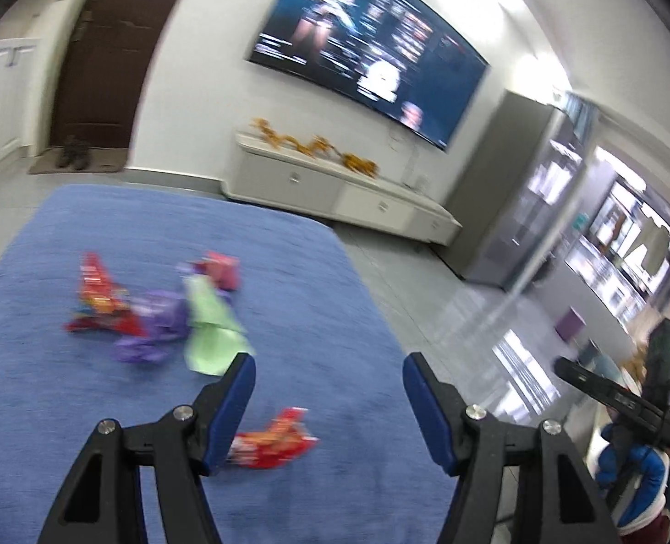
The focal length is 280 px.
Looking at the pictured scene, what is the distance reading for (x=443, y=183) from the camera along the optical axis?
227.0 cm

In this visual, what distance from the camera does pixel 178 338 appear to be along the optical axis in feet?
0.833

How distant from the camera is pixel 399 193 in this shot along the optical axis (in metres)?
1.829

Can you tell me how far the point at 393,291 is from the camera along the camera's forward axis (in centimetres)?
156.9

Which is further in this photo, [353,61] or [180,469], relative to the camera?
[353,61]

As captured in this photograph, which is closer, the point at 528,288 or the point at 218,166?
the point at 218,166

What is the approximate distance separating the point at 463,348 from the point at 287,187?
4.306ft

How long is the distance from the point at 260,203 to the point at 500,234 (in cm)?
189.9

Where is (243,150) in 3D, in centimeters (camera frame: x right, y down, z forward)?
(-43.7, -59.1, 122.1)

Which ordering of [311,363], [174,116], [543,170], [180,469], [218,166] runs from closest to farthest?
[180,469], [311,363], [174,116], [218,166], [543,170]

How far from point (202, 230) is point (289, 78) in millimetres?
1345

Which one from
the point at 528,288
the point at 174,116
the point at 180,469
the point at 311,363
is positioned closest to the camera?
the point at 180,469

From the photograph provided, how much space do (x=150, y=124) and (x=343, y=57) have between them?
1129 mm

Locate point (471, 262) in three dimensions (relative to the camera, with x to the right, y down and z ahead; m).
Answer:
(1.140, -0.089, 2.154)

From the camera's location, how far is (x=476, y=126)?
6.449 feet

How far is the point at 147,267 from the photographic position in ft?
1.002

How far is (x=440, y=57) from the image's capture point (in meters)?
1.376

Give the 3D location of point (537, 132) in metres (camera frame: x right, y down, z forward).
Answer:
(1.599, -1.120, 1.585)

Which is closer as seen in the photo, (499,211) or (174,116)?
(174,116)

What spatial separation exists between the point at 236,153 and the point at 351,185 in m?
0.687

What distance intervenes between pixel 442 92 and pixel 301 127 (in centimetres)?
103.3

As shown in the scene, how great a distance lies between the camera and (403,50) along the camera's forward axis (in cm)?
129.0

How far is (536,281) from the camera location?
3124mm
